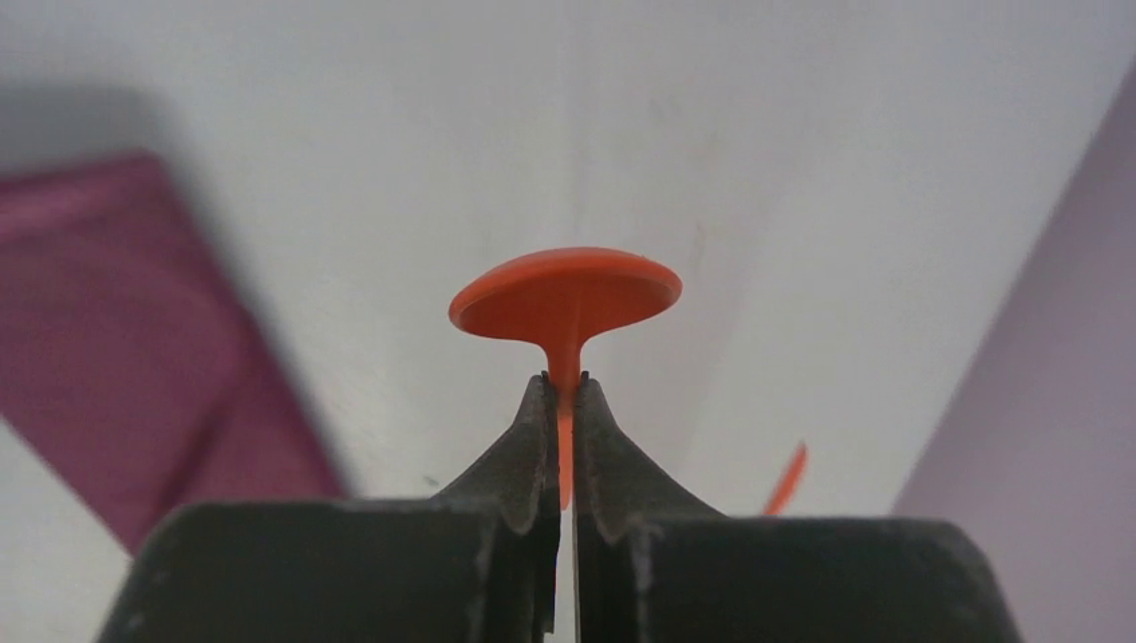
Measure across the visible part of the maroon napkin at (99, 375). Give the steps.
Physical size: about 9.0 cm
Endpoints: (12, 424), (237, 301)
Apparent size = sqrt((237 - 12)^2 + (424 - 301)^2) = 256 px
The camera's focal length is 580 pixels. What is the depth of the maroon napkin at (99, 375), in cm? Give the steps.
Distance = focal length * physical size / apparent size = 580 * 9.0 / 256 = 20.4 cm
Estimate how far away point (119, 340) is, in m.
0.202
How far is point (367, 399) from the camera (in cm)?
26.9
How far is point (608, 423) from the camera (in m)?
0.110
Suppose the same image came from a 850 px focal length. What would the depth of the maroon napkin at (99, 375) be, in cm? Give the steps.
Distance = focal length * physical size / apparent size = 850 * 9.0 / 256 = 29.9 cm
